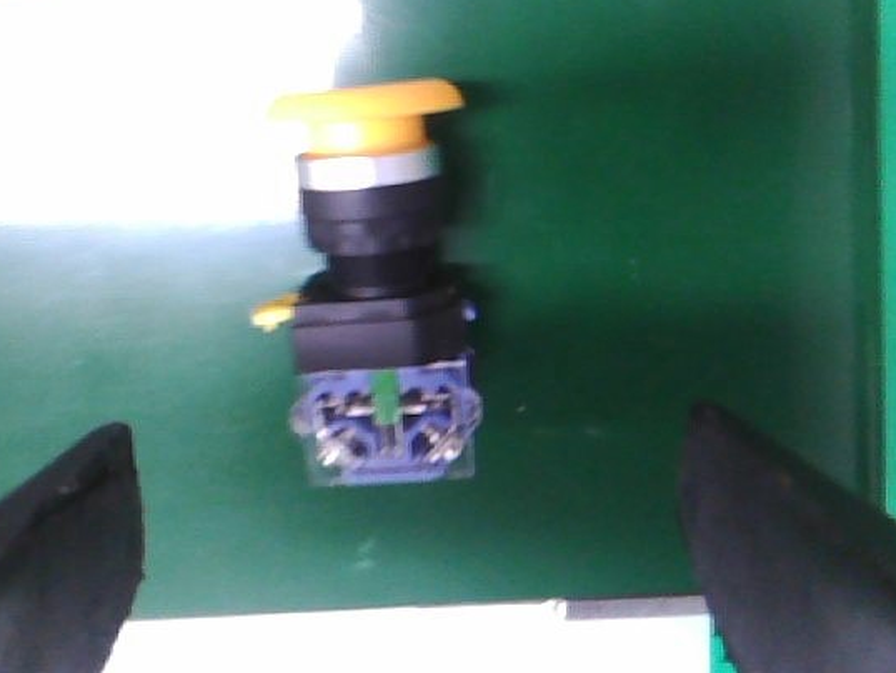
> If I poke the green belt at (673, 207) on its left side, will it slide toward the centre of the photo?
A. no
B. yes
A.
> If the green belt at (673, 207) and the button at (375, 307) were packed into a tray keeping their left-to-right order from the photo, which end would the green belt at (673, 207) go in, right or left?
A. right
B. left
A.
